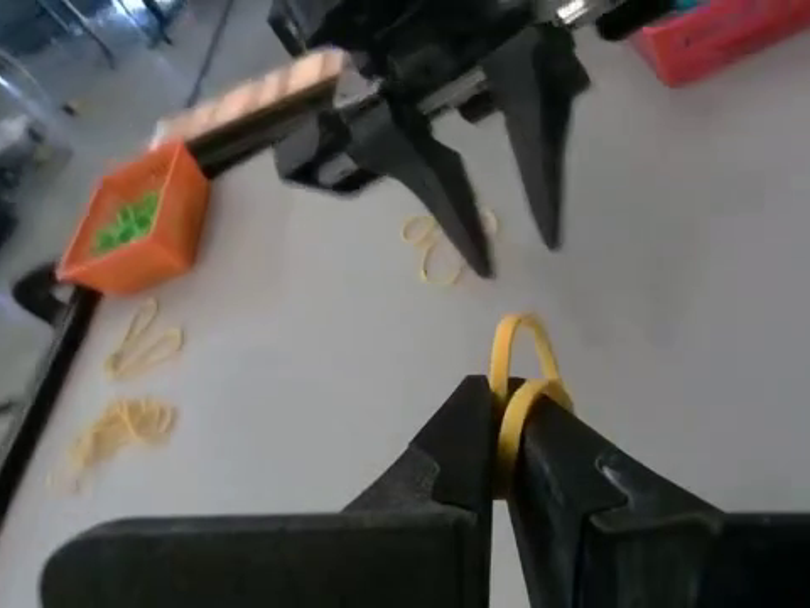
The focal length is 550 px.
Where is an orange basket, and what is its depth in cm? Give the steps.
Pixel: (154, 259)
Edges: (111, 293), (184, 145)
Span in pixels = √((184 − 111)² + (293 − 145)²) = 165 px
Physical span ≈ 15.8 cm
Distance = focal length × physical span ÷ span in pixels = 550 × 15.8 ÷ 165 = 52.7 cm
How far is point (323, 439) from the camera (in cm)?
34.2
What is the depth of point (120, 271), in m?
0.486
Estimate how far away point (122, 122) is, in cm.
322.1
